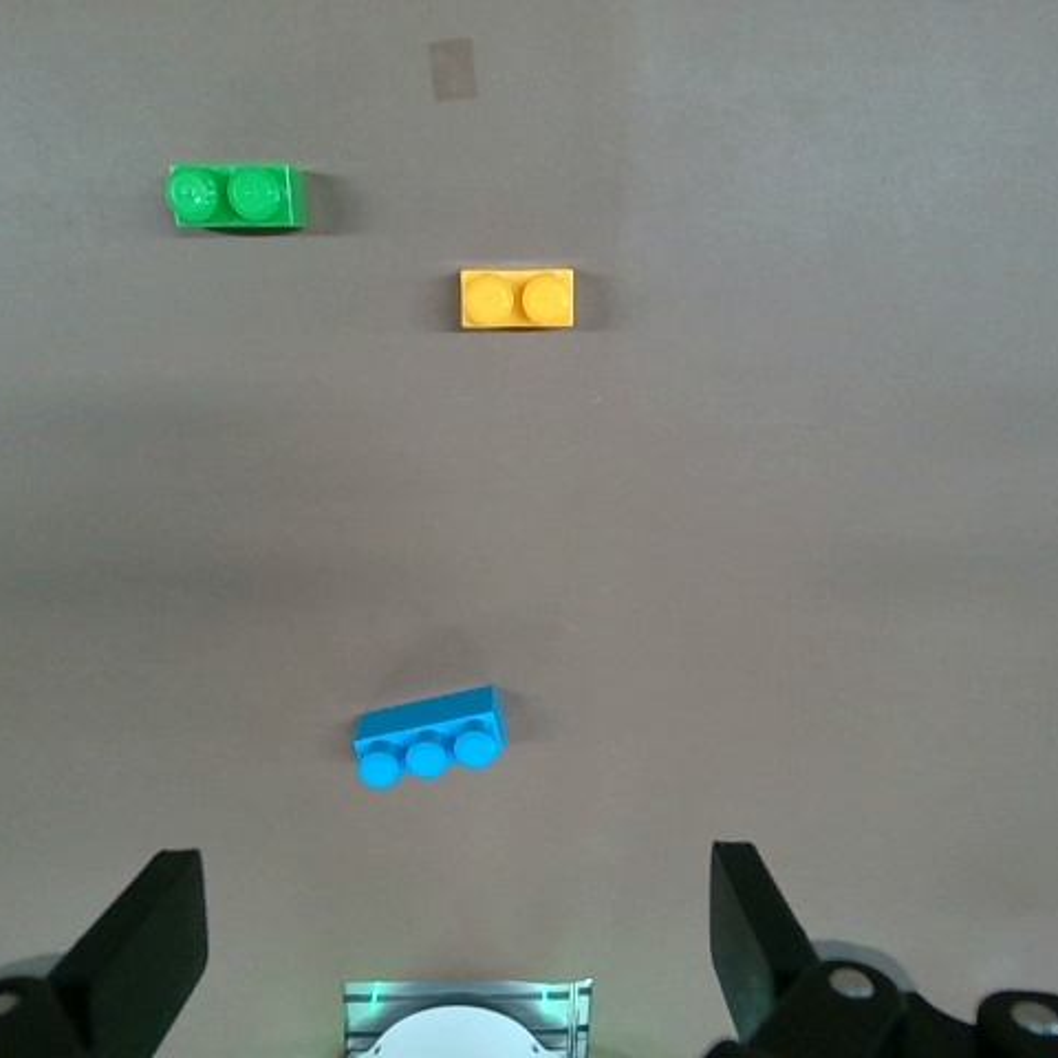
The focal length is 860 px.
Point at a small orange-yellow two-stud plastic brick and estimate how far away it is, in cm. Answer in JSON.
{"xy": [497, 296], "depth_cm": 46.3}
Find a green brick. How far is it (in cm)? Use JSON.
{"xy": [208, 192], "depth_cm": 43.9}
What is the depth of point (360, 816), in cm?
62.0
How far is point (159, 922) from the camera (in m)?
0.130
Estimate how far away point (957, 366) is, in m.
0.526
